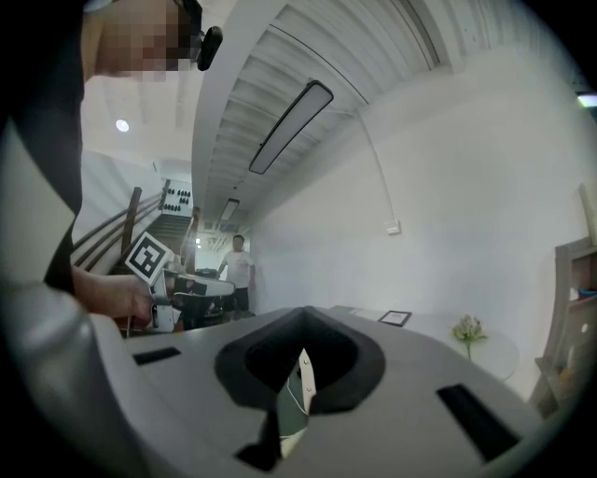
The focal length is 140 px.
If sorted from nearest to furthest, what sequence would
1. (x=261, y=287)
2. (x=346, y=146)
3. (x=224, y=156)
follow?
(x=346, y=146) → (x=224, y=156) → (x=261, y=287)

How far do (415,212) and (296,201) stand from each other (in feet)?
4.524

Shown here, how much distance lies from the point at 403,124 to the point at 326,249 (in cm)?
129.2

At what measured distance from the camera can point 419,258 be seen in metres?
0.722

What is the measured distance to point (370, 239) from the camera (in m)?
1.006

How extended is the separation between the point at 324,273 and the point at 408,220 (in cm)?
86.1

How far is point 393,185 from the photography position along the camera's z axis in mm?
884

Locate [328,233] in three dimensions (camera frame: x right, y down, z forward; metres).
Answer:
(0.277, -0.028, 1.342)

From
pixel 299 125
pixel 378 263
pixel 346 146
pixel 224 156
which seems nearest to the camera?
pixel 299 125

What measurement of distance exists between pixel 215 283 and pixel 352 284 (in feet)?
3.604

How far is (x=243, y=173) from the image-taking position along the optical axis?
2045 mm

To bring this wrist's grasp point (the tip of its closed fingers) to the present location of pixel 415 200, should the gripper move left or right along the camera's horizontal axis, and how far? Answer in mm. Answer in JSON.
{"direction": "right", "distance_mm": 770}

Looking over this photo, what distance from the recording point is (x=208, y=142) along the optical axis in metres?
1.100

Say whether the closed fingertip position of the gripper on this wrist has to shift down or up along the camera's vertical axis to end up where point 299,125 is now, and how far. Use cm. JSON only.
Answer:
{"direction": "up", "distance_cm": 75.5}

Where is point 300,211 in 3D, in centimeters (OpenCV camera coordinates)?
(0.7, -31.6, 172.9)

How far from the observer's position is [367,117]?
1.039 metres

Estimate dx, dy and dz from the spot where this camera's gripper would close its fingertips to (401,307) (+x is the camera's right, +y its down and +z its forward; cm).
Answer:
(68.6, 42.2, 65.5)

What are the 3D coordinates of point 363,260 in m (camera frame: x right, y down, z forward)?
(0.495, 0.183, 1.039)

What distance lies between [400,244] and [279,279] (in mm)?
1624

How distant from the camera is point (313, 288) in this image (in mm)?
1430

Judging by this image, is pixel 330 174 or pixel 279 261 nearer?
pixel 330 174

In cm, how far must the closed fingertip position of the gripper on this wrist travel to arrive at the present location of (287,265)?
177.8

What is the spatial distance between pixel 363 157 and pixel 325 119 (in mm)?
675

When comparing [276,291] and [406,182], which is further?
[276,291]

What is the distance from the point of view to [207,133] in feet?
3.225

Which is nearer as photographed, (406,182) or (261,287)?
(406,182)

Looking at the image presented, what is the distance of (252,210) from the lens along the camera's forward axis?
3.202 metres
